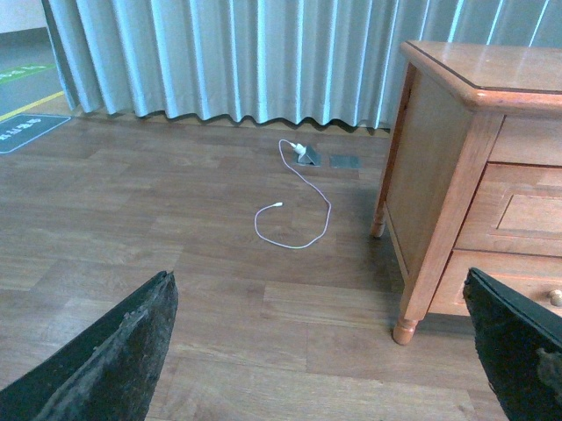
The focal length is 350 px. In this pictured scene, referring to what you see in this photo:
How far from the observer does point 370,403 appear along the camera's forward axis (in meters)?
0.613

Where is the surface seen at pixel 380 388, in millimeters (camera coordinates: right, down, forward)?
(182, 315, 636)

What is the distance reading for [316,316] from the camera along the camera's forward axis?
0.775 metres

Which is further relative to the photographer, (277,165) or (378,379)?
(277,165)

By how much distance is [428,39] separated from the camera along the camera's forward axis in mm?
1491

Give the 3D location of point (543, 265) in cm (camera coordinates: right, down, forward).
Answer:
(41.5, 7.8, 54.8)

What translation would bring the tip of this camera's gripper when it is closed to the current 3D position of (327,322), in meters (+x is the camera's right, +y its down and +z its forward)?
(0.093, 0.210, 0.660)

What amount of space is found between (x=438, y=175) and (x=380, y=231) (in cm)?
50.3

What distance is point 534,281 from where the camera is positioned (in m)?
0.567

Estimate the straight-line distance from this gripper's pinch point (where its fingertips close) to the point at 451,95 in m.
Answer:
0.450

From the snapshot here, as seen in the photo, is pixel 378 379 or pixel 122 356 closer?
pixel 122 356

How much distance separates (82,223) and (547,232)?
111.5 cm

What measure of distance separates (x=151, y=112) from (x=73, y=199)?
81.5cm

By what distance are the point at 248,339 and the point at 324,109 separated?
4.192 feet

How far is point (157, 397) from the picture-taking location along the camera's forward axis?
0.611 m

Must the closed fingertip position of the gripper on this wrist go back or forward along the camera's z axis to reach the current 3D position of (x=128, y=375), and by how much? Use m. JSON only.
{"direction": "back", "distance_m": 0.025}

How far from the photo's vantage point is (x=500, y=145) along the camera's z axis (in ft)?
1.464

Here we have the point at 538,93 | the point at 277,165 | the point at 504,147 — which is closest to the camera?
the point at 538,93

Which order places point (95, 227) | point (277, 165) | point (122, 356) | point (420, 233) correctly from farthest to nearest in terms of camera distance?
point (277, 165) → point (95, 227) → point (420, 233) → point (122, 356)

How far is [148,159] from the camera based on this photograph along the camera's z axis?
141.1cm

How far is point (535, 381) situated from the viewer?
7.3 cm

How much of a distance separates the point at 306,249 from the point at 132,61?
49.95 inches

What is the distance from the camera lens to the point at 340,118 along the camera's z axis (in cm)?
176.5

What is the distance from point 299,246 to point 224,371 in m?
0.419

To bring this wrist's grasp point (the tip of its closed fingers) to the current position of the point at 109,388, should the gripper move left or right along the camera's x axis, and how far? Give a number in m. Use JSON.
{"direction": "left", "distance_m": 0.044}

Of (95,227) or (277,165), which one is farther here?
(277,165)

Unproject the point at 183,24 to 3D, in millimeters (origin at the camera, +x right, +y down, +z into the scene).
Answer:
(-428, -833, 1516)
